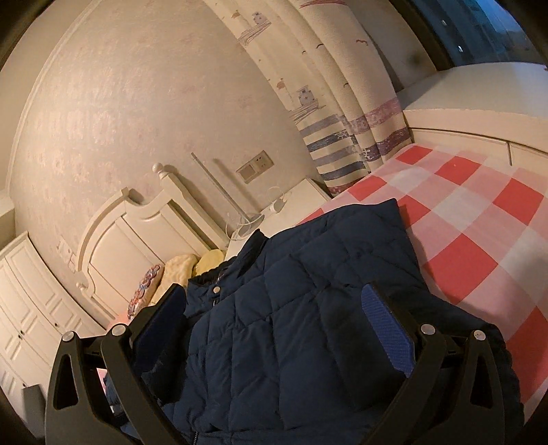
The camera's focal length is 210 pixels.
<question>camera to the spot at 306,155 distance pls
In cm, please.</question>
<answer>101.8</answer>
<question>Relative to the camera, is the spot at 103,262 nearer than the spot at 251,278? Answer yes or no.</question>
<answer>No.</answer>
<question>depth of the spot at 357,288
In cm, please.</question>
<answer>16.8</answer>
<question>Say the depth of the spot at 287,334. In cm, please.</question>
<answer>17.8</answer>
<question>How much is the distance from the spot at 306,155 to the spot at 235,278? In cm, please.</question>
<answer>85.4</answer>
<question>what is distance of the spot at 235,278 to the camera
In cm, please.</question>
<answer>31.8</answer>
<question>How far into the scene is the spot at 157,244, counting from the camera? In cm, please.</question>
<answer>112.5</answer>
